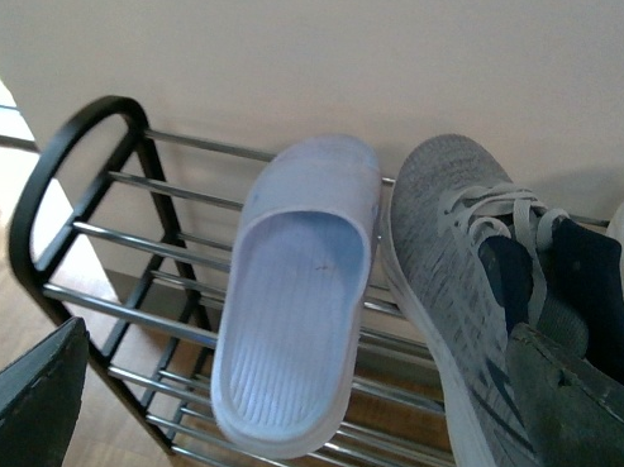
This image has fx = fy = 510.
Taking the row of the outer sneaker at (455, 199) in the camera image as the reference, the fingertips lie below it.
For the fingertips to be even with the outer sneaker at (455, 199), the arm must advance 7.0 inches.
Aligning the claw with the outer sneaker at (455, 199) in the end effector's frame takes 4.1 inches to the right and 2.4 inches down.
